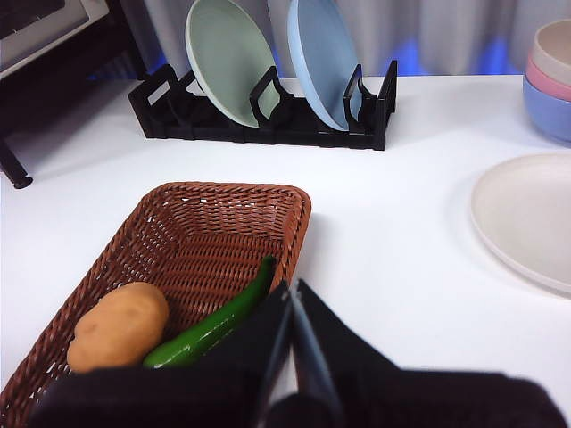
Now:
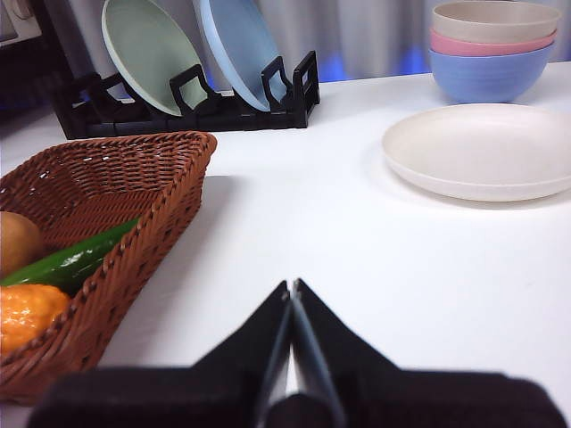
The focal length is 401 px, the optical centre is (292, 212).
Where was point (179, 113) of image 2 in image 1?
[256, 125]
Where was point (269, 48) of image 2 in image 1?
[347, 48]
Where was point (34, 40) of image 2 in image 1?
[102, 19]
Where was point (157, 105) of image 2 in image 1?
[236, 119]
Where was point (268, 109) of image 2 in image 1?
[346, 129]
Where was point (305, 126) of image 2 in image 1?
[383, 147]
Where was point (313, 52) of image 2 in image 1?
[395, 62]
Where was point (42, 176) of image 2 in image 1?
[149, 220]
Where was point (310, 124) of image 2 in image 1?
[388, 142]
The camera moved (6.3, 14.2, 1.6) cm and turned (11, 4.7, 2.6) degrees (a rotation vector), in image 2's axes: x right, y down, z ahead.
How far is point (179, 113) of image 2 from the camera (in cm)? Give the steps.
In image 1: (256, 125)
Lens distortion: small
With the camera's turn undone = (256, 125) rotated by (-11, -4.7, -2.6) degrees = (221, 205)
Parallax in y = 205 - 113 = 92 px
Pixels from centre = 205 - 212 = -7 px
Depth = (focal length * move down - pixels from centre * move ahead) / parallax = (401 * 14.2 - (-7) * 1.6) / 92 = (5694.2 - (-11.2)) / 92 = 5705.4 / 92 = 62.0 cm
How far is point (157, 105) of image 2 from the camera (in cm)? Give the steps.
In image 1: (236, 119)
Lens distortion: small
With the camera's turn undone = (236, 119) rotated by (-11, -4.7, -2.6) degrees = (201, 200)
Parallax in y = 200 - 105 = 95 px
Pixels from centre = 200 - 212 = -12 px
Depth = (focal length * move down - pixels from centre * move ahead) / parallax = (401 * 14.2 - (-12) * 1.6) / 95 = (5694.2 - (-19.2)) / 95 = 5713.4 / 95 = 60.1 cm
